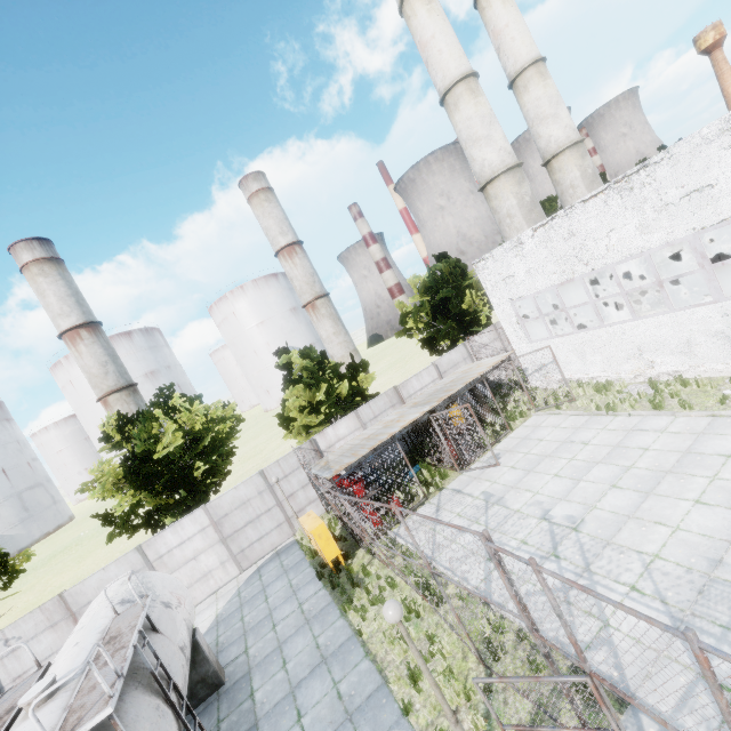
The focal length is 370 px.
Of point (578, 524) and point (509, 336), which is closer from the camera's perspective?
point (578, 524)

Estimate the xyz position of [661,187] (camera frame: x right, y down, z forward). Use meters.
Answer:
(9.73, -5.83, 12.00)

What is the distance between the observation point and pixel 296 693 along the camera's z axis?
30.7 ft

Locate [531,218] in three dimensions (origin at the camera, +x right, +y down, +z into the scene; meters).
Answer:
(10.54, -9.30, 23.17)

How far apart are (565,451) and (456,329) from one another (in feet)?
48.9

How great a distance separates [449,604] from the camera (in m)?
7.49

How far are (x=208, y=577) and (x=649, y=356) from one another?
21310mm

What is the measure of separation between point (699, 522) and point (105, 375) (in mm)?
65428

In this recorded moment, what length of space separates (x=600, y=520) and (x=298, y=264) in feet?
211

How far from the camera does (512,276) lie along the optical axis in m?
18.4

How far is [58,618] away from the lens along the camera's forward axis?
1477cm

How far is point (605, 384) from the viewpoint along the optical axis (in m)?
16.5

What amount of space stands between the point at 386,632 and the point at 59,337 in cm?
6538

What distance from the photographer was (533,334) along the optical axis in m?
21.1

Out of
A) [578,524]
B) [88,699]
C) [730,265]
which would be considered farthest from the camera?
[730,265]

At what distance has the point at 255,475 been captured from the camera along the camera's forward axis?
1786cm

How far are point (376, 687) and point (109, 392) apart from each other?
59.6m

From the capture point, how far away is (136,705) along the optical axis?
6.70 metres

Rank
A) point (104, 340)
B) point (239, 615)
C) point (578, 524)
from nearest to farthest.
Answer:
point (578, 524) → point (239, 615) → point (104, 340)

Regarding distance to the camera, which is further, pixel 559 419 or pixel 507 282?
pixel 507 282

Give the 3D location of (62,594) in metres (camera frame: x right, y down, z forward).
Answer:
(-12.22, 9.23, 14.73)

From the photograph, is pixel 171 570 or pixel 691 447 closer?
pixel 691 447

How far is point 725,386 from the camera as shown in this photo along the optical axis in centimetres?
1241
